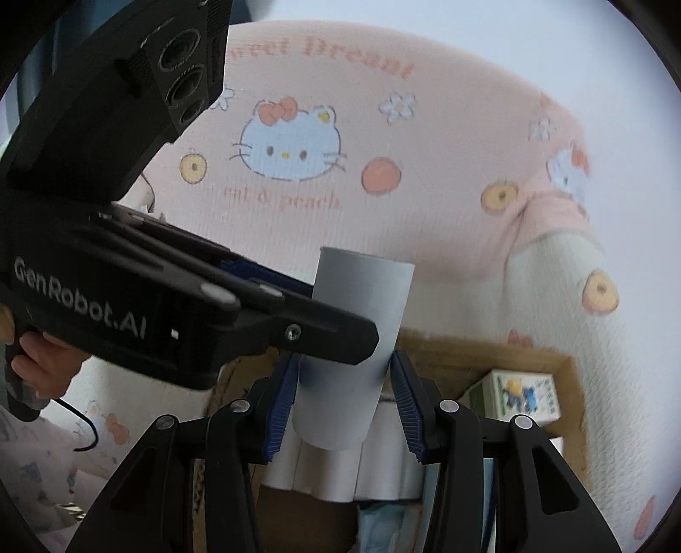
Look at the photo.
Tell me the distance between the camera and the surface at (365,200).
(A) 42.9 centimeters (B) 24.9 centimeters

(A)

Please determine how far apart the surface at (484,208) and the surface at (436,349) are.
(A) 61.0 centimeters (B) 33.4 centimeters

(B)

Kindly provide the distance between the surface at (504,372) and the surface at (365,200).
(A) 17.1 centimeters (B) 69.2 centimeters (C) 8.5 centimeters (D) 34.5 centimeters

(D)

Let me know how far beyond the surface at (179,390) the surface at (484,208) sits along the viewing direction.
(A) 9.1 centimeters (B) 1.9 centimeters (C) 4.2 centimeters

(A)

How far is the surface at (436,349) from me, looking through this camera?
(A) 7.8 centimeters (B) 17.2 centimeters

(B)

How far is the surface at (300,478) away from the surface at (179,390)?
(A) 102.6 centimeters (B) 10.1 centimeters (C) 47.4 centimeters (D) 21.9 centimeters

(D)

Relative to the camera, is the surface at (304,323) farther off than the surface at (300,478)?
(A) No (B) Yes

(A)

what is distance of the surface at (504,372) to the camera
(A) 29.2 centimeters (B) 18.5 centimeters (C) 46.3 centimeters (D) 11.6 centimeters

(B)

